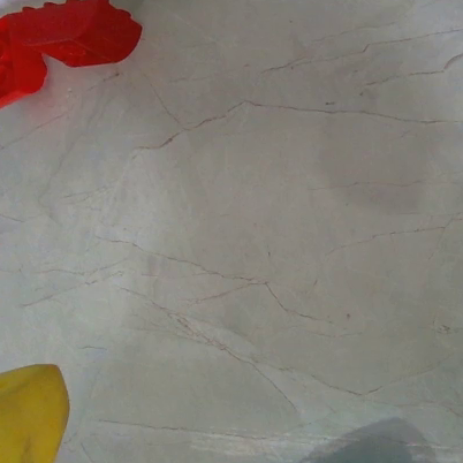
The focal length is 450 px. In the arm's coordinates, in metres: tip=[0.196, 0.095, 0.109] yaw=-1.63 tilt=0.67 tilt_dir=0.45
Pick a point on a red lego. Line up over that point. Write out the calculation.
Red lego: at (9, 70)
Spot straight below the gripper: (377, 328)
Gap right in the image ≈ -0.195 m
Gap up in the image ≈ 0.136 m
Image right, in the arm's axes = (cos(yaw), sin(yaw)) = (cos(-1.63), sin(-1.63)) = (-0.059, -0.998)
Image up, in the arm's axes = (-sin(yaw), cos(yaw)) = (0.998, -0.059)
Move = gap right * image right + gap up * image up = -0.195 * (-0.059, -0.998) + 0.136 * (0.998, -0.059) = (0.147, 0.187) m
Target = tip + move = (0.196, 0.095) + (0.147, 0.187) = (0.343, 0.282) m
Distance to move = sqrt(0.147^2 + 0.187^2) = 0.238 m
Lined up before the move (within 0.02 m)? 0.238 >= 0.02, so no
